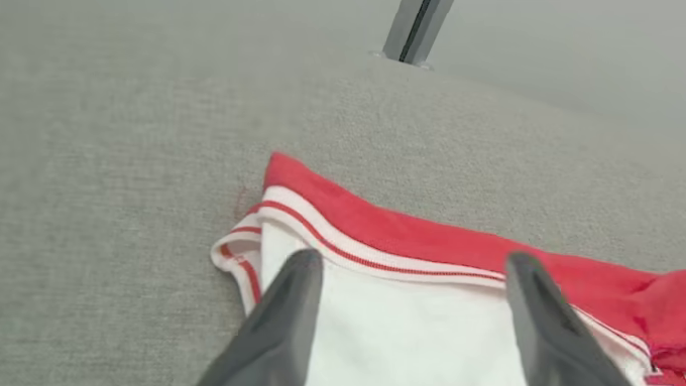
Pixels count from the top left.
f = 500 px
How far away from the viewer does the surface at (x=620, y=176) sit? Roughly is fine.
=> 36 cm
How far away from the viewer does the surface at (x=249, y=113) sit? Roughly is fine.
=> 28 cm
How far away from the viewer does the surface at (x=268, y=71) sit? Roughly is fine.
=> 32 cm
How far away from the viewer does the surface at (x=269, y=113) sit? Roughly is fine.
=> 28 cm
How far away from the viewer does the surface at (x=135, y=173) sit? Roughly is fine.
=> 22 cm
